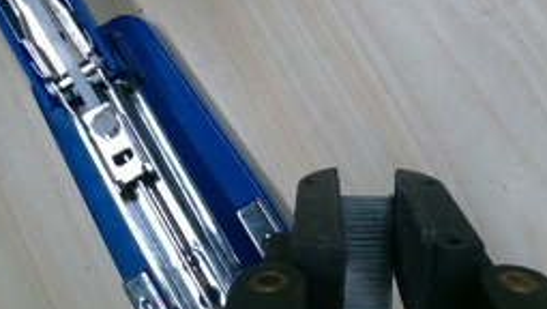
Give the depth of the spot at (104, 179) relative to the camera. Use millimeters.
Its depth is about 158 mm.
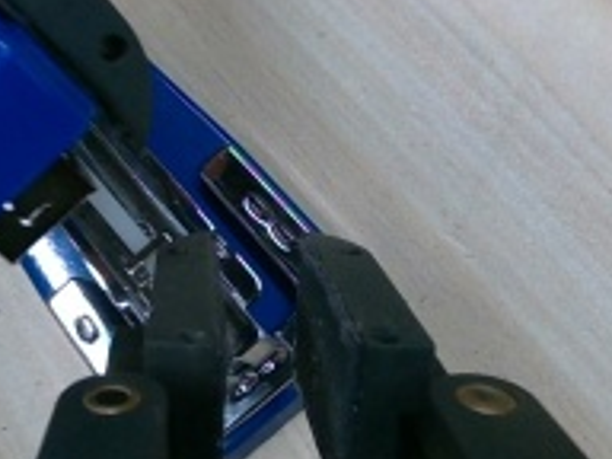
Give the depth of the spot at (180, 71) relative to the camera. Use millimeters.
Its depth is about 173 mm.
